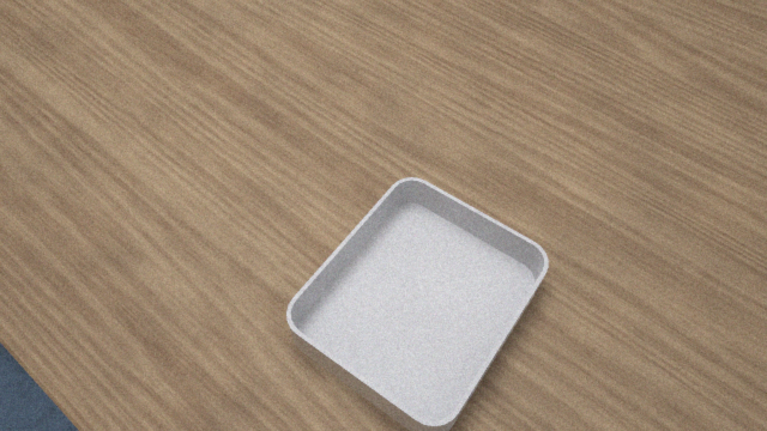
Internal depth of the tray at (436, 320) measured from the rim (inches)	1.0 in
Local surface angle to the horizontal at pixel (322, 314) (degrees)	0°
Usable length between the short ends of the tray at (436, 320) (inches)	4.7 in
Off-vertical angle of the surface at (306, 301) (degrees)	1°
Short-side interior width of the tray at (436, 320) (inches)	4.0 in
